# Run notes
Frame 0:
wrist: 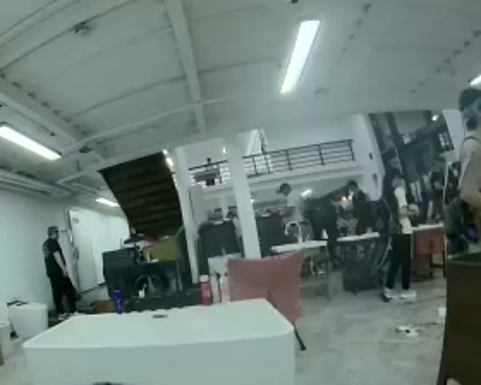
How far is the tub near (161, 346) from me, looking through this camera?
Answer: 0.97 m
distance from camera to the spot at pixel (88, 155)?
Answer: 3.76 m
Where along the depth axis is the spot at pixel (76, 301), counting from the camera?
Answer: 3.31 m
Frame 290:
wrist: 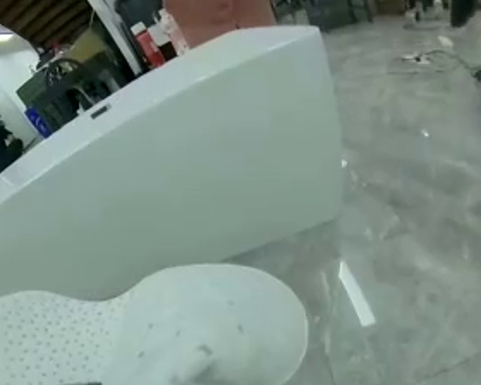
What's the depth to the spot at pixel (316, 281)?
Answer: 0.77 m
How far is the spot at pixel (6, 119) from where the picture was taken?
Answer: 3.37 m
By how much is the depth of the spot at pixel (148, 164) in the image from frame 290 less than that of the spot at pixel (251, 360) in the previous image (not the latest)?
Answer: 0.36 m
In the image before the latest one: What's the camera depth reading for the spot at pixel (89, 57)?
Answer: 2.06 m
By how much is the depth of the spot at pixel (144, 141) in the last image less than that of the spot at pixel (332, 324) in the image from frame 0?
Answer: 2.02 m
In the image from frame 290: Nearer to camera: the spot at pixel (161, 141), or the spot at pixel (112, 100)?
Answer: the spot at pixel (161, 141)
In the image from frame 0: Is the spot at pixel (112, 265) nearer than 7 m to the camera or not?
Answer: yes
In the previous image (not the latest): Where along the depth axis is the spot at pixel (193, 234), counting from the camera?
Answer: 4.12 m
